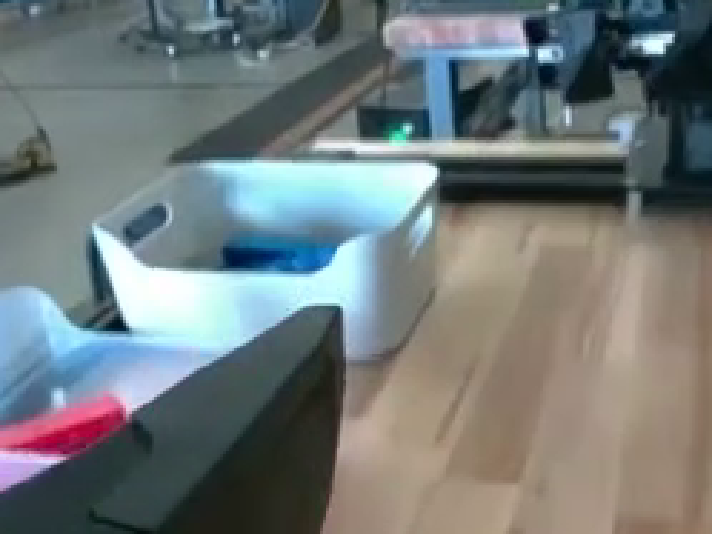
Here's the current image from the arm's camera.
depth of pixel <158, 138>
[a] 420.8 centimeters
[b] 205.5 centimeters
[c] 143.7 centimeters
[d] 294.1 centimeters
[a] 420.8 centimeters
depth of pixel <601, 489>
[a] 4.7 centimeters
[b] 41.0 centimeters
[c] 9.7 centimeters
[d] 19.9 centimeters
[b] 41.0 centimeters
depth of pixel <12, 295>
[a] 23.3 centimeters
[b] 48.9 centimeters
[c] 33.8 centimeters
[b] 48.9 centimeters
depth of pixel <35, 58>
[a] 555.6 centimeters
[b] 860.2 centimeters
[a] 555.6 centimeters
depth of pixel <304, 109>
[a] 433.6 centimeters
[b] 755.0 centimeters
[a] 433.6 centimeters
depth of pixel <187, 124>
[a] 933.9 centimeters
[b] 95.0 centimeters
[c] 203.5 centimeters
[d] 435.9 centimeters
[d] 435.9 centimeters
